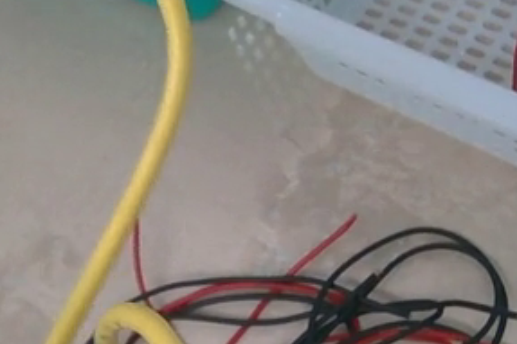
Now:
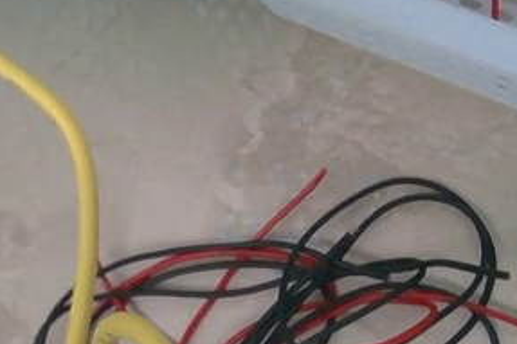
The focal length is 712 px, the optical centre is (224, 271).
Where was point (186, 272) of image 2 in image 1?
[222, 301]
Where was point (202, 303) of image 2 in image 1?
[236, 330]
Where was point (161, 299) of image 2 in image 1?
[197, 324]
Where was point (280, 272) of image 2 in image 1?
[309, 306]
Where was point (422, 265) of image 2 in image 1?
[440, 305]
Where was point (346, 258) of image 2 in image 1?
[371, 296]
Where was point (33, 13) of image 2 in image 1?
[95, 60]
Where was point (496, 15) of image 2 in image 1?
[516, 88]
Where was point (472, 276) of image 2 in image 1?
[486, 317]
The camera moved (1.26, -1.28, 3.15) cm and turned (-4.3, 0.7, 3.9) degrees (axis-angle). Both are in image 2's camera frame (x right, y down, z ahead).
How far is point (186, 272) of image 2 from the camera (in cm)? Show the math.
In image 1: (222, 301)
Lens distortion: small
Corrected for the turn = (222, 301) rotated by (4.3, -0.7, -3.9) degrees = (214, 248)
Parallax in x = 214 - 186 = 28 px
Pixels from centre = 214 - 224 = -10 px
Depth = (focal length * move right - pixels from centre * move ahead) / parallax = (712 * 1.26 - (-10) * 3.15) / 28 = (897.12 - (-31.5)) / 28 = 928.62 / 28 = 33.2 cm
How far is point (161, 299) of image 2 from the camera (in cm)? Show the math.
In image 1: (197, 324)
Lens distortion: small
Corrected for the turn = (197, 324) rotated by (4.3, -0.7, -3.9) degrees = (190, 273)
Parallax in x = 190 - 161 = 29 px
Pixels from centre = 190 - 224 = -34 px
Depth = (focal length * move right - pixels from centre * move ahead) / parallax = (712 * 1.26 - (-34) * 3.15) / 29 = (897.12 - (-107.1)) / 29 = 1004.22 / 29 = 34.6 cm
